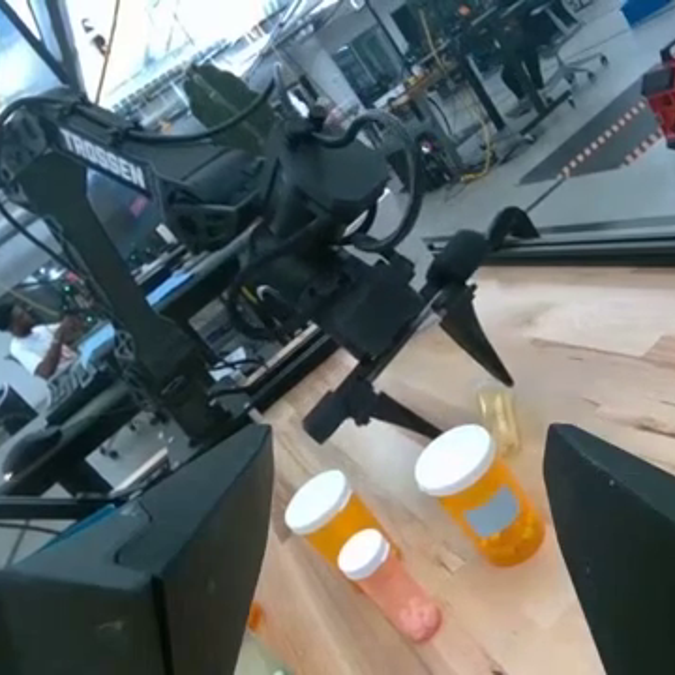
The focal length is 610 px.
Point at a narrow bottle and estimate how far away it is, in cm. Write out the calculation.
Pixel: (374, 569)
Endpoints: (375, 602), (407, 571)
Size in pixels = √((407 - 375)² + (602 - 571)²) = 45 px
True size ≈ 2.3 cm
Distance = focal length · true size / size in pixels = 610 · 2.3 / 45 = 31.2 cm
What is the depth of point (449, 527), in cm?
37.6
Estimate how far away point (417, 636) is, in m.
0.316
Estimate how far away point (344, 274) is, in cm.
42.2
